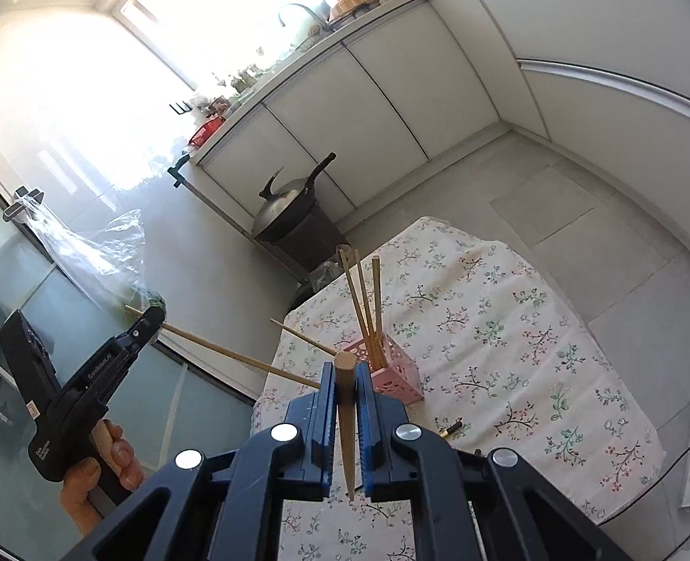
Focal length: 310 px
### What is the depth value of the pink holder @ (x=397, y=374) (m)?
0.375 metres.

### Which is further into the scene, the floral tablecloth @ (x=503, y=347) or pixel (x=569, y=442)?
The floral tablecloth @ (x=503, y=347).

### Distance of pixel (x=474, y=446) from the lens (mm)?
314 millimetres.

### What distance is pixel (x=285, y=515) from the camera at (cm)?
39.8 centimetres.

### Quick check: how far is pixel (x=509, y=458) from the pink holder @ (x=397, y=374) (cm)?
32.5 centimetres.

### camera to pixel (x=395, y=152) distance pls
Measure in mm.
1244 millimetres.

